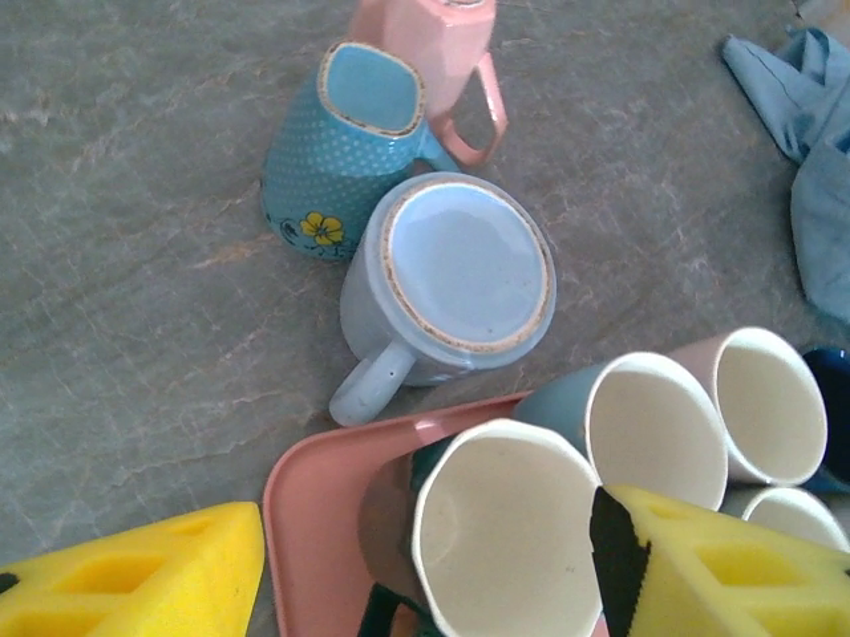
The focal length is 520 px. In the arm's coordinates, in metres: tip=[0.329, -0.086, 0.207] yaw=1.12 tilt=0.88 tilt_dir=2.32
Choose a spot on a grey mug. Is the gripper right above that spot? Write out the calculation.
Grey mug: at (466, 266)
Going straight down, the gripper lands at: (275, 512)
Gap right in the image ≈ 0.070 m
Gap up in the image ≈ 0.112 m
Image right, in the arm's axes = (cos(yaw), sin(yaw)) = (cos(1.12), sin(1.12)) = (0.436, 0.900)
Image up, in the arm's axes = (-sin(yaw), cos(yaw)) = (-0.900, 0.436)
Move = gap right × image right + gap up × image up = 0.070 × (0.436, 0.900) + 0.112 × (-0.900, 0.436) = (-0.070, 0.112) m
Target = tip + move = (0.329, -0.086) + (-0.070, 0.112) = (0.259, 0.026) m
Distance to move = √((-0.070)² + 0.112²) = 0.132 m
Lined up (within 0.02 m)? 0.132 ≥ 0.02, so no
